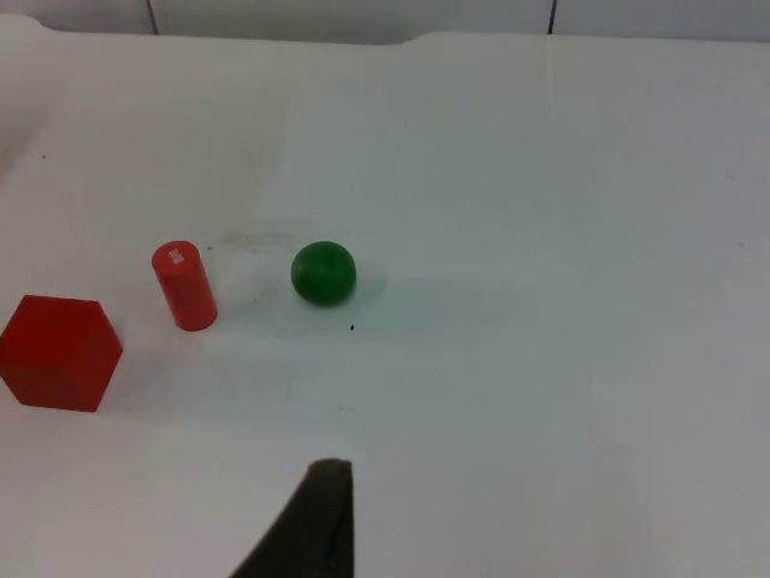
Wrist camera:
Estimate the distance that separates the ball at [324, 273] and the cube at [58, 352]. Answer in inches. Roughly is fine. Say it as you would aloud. Seven inches.
